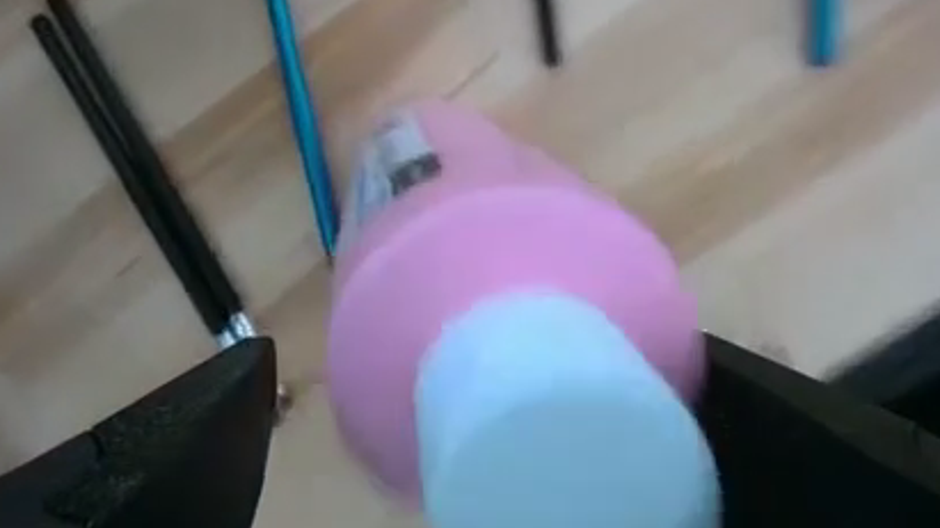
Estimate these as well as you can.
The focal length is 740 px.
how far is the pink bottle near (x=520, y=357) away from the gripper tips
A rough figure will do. approx. 4 cm
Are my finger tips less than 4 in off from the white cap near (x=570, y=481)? yep
